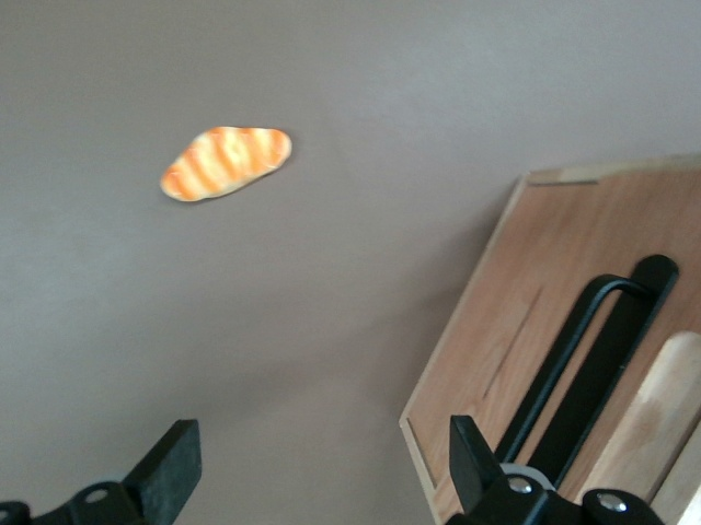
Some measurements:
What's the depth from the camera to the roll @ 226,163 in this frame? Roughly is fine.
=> 17in
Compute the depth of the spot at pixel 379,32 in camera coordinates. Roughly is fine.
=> 18in
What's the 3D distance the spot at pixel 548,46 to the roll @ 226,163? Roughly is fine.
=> 15in
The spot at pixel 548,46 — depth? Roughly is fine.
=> 18in
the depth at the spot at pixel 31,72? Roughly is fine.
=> 17in
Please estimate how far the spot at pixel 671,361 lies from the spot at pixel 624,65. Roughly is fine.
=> 16in
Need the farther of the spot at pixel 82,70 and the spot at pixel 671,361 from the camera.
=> the spot at pixel 82,70
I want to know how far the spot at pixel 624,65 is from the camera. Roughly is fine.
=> 19in
